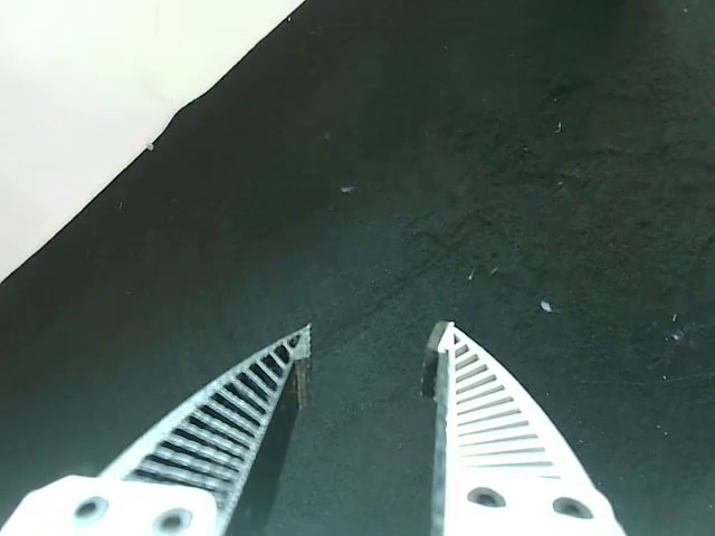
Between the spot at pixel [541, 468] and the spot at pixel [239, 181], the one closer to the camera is the spot at pixel [541, 468].
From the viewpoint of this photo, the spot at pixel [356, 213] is 35.4 cm away.
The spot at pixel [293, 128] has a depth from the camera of 41.7 cm.
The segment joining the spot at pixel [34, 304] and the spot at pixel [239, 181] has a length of 27.2 cm.
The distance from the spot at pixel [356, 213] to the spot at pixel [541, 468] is 28.1 cm.
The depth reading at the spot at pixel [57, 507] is 7.2 cm.
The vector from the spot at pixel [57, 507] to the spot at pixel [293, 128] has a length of 37.5 cm.
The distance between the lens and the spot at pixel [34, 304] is 52.0 cm.
